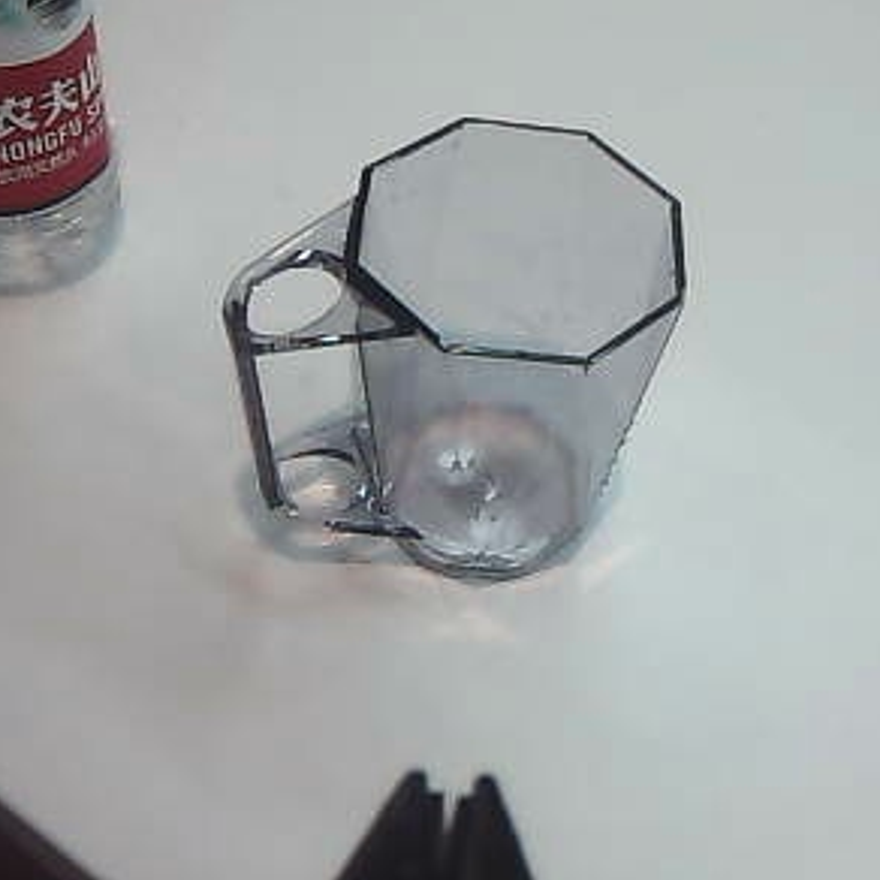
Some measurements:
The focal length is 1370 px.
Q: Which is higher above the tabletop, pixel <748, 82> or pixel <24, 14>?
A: pixel <24, 14>
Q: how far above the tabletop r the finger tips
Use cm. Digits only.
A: 22.8
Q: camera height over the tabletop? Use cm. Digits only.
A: 32.4
